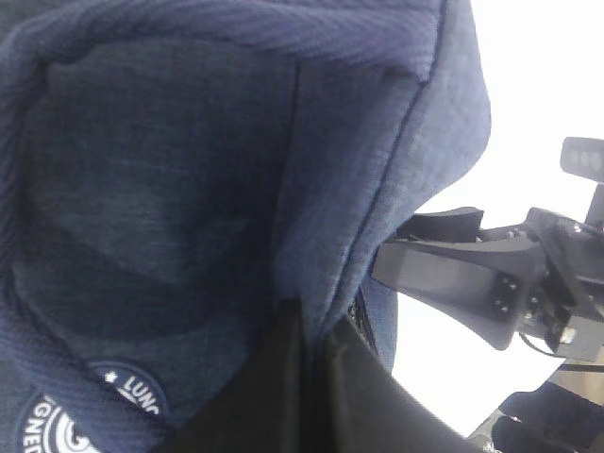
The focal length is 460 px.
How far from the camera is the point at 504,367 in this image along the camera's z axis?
1.710 feet

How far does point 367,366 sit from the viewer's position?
0.279 feet

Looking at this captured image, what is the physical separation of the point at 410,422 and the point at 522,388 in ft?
1.853

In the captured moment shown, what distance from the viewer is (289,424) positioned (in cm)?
6.8

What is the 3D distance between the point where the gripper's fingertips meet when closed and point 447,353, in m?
0.383

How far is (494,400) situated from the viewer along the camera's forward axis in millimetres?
512

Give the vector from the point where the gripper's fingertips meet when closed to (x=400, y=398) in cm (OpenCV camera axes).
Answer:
(1.3, -0.5, -4.5)

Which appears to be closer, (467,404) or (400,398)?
(400,398)

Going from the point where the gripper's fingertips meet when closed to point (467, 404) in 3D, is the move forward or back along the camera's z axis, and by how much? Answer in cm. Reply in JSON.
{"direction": "forward", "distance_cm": 36.2}

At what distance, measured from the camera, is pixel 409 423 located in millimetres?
68

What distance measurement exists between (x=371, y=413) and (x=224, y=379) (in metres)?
0.088

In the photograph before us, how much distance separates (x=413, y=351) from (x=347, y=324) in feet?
1.173

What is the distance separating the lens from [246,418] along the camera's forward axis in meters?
0.069

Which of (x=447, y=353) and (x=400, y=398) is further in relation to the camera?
(x=447, y=353)

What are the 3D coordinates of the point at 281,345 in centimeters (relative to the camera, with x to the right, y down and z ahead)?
(-0.4, 2.7, 9.2)

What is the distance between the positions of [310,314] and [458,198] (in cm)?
33.8

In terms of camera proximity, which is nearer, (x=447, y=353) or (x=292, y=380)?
(x=292, y=380)

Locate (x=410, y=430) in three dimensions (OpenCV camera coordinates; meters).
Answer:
(0.015, 0.031, 0.066)

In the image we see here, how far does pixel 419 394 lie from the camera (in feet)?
1.434

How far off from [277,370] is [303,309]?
26 millimetres

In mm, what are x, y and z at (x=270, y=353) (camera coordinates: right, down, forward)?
(-6, 27, 89)

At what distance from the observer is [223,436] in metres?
0.064

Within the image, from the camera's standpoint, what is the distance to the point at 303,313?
0.106 meters
